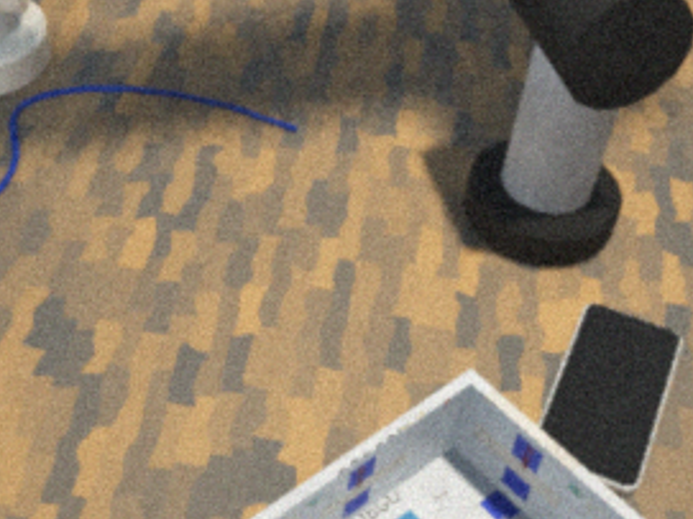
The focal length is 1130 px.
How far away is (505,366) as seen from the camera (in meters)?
0.786

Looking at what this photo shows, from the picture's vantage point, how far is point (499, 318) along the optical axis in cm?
81.8

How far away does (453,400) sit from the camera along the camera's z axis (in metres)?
0.680

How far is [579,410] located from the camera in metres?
0.754

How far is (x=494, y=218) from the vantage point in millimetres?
846

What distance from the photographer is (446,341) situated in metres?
0.798

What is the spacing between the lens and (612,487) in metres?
0.717
